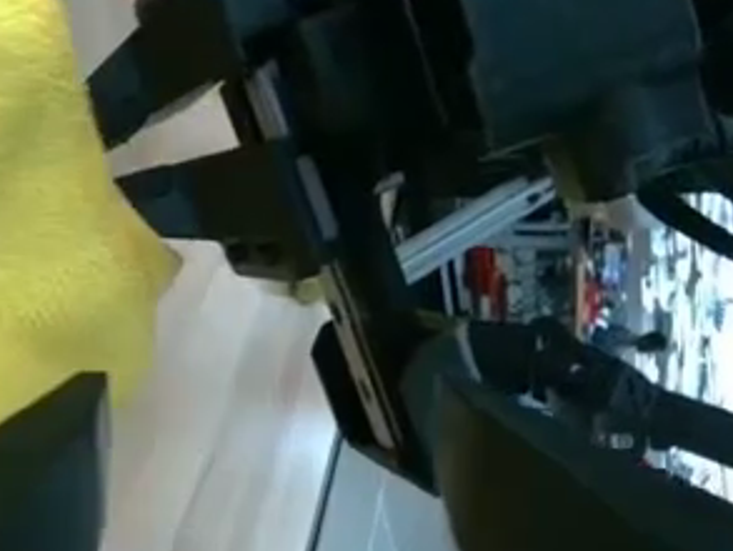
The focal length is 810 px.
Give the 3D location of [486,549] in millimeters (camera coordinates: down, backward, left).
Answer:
(30, -94, -13)

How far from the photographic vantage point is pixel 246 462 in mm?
340

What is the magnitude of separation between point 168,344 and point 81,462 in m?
0.187

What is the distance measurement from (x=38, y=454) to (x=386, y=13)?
4.60 inches

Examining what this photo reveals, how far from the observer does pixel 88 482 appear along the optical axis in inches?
3.43

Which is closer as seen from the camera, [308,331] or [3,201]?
[3,201]

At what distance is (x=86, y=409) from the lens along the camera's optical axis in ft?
0.287

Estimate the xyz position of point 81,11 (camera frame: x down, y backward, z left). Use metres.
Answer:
(-0.073, -0.212, 0.078)

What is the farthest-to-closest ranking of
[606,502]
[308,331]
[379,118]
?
[308,331] → [379,118] → [606,502]

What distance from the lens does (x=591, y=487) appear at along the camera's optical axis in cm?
7.7

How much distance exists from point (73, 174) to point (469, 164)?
0.080 m

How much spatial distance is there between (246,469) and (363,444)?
0.490ft

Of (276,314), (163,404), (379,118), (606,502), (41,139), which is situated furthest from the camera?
(276,314)

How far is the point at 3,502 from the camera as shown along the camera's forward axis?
64 mm

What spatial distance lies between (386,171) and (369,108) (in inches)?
0.66

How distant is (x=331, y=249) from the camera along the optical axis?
0.173 metres

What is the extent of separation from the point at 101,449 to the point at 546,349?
0.676 metres

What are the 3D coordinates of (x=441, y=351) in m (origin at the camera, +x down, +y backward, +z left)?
(0.016, -0.177, -0.015)

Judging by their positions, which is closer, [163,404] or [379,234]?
[379,234]

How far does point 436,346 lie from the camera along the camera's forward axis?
0.581 ft

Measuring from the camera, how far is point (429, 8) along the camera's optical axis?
14.0cm

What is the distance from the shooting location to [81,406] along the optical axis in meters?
0.088

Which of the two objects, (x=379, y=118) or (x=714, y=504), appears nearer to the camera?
(x=714, y=504)
